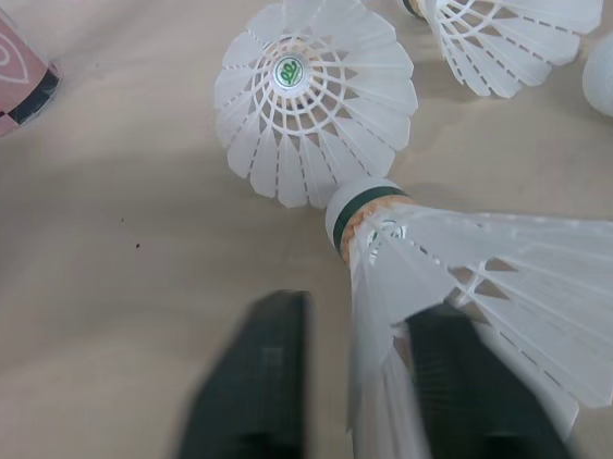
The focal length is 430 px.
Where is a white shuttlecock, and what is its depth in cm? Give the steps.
Position in the image: (315, 92)
Edge pixels: (215, 103), (417, 103)
Apparent size = 417 - 215 = 202 px
Physical size ≈ 7.6 cm
Depth = focal length * physical size / apparent size = 430 * 7.6 / 202 = 16.2 cm
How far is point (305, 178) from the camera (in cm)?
16.2
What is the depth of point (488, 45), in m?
0.168
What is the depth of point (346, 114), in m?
0.160
